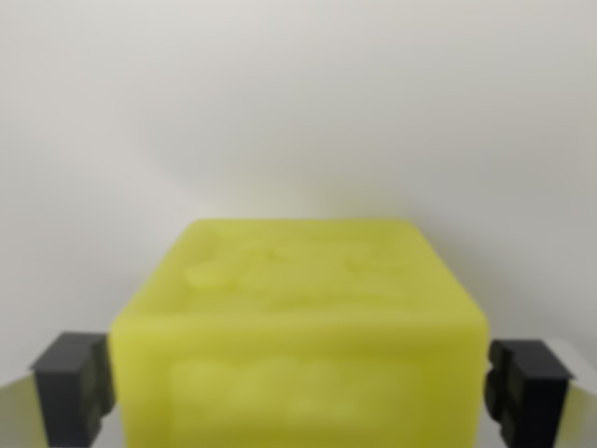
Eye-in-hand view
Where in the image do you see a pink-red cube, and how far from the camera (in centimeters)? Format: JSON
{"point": null, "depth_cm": null}
